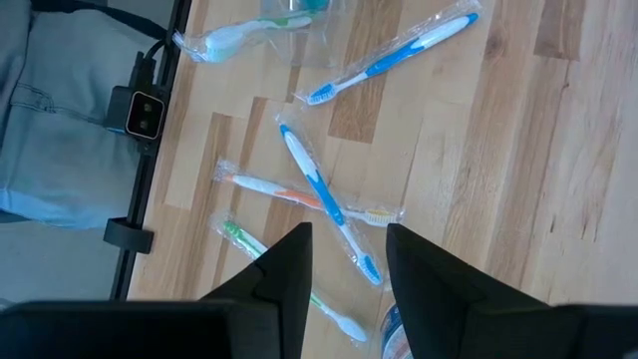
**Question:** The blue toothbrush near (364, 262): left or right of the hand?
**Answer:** right

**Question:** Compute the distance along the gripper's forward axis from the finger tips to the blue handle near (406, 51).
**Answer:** about 24.8 cm

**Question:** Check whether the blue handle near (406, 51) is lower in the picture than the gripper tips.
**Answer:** no

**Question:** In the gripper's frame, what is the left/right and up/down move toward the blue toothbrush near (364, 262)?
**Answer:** 3.4 cm right / 13.4 cm down

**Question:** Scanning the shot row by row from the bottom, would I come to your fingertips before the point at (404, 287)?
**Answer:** no

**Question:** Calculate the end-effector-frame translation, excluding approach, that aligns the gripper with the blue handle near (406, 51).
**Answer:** 7.5 cm right / 6.4 cm up

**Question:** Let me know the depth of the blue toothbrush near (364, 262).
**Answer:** about 32.2 cm

